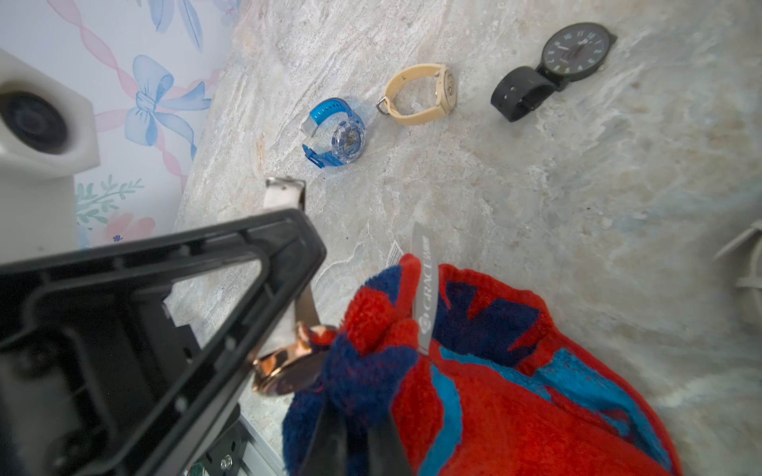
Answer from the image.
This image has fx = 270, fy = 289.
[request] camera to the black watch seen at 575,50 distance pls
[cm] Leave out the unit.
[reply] 19.0
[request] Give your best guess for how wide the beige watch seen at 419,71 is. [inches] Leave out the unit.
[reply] 3.2
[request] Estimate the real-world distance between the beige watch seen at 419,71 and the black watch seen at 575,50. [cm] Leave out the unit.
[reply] 12.1
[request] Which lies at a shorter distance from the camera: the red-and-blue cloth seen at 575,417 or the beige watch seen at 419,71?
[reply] red-and-blue cloth
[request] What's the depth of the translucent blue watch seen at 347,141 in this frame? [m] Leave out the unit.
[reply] 0.273
